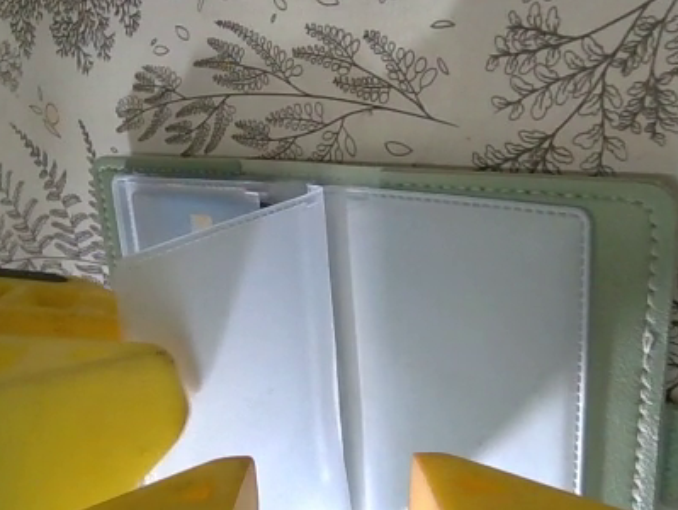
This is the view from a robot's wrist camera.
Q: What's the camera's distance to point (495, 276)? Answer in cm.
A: 12.9 cm
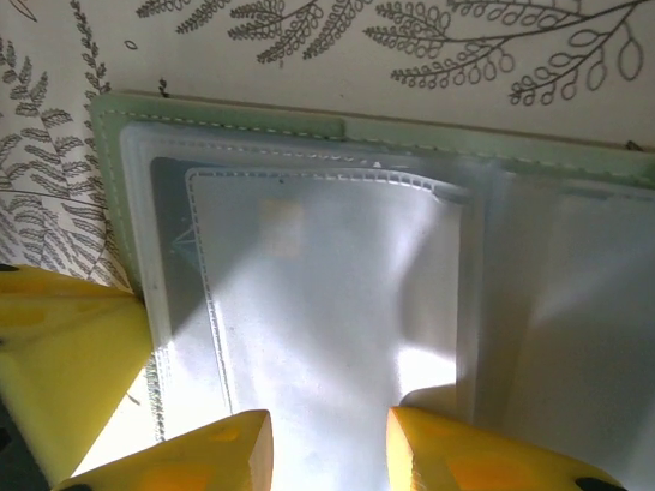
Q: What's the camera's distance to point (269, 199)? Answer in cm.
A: 8.8 cm
